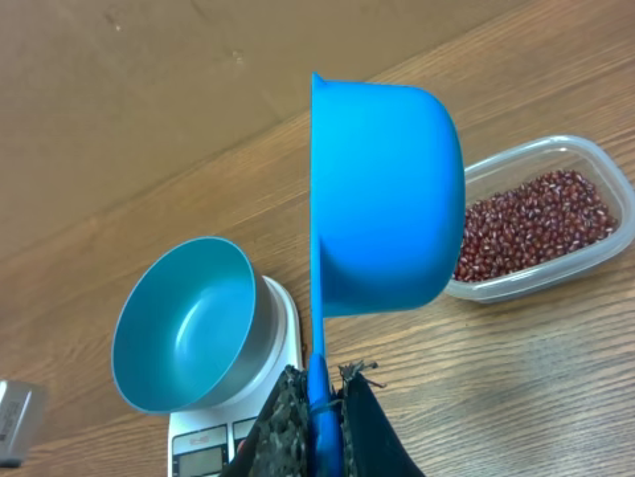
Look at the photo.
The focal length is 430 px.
1. For this image, determine the depth of the spot at [131, 39].
That's 53.8cm.
2. Which one's nearer, the spot at [37, 374] or the spot at [56, 236]?
Looks like the spot at [37, 374].
3. Who's closer to the camera, the spot at [416, 342] or the spot at [163, 452]?
I'd say the spot at [416, 342].
4. How far from the camera would you say the spot at [453, 98] is?
Approximately 51.9cm.
5. distance camera the spot at [515, 89]
48.3cm or so.
6. If I drew a straight line from the spot at [131, 39] to the spot at [56, 236], how long would it be?
Just about 43.3cm.
